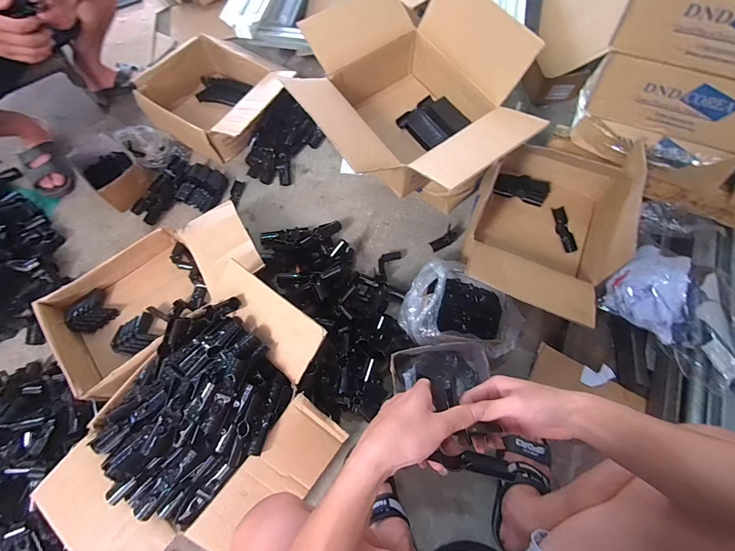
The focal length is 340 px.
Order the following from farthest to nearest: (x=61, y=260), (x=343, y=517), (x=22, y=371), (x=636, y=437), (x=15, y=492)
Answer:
(x=61, y=260) > (x=22, y=371) > (x=15, y=492) > (x=636, y=437) > (x=343, y=517)

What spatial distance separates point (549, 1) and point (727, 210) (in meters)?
0.782

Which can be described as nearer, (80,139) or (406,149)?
(406,149)

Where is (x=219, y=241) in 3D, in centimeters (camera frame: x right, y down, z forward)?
(-34.8, -8.0, 80.7)

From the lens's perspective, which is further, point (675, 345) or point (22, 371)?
point (22, 371)

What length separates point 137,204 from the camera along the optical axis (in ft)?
3.286

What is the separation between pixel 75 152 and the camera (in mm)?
1030

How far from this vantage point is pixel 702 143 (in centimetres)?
67.3

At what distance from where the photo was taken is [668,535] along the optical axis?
0.395 metres

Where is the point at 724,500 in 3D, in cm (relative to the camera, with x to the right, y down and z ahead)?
(33.6, 21.2, 32.4)

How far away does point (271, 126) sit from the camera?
102.5cm

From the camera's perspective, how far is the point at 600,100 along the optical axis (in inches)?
28.09

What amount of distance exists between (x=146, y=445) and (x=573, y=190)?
3.559 feet

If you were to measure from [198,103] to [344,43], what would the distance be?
0.606 meters

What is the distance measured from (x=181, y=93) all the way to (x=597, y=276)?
1315mm

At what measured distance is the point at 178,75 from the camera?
1.098 metres

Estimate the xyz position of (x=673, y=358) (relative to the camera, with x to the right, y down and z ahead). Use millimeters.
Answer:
(651, 177, 732)

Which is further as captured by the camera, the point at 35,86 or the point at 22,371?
the point at 35,86

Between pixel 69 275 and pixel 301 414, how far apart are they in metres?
0.784

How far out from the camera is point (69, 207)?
1029mm

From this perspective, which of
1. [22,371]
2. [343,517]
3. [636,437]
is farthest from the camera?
[22,371]

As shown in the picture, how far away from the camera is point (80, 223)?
100.4 cm

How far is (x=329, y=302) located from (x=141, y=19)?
4.644ft
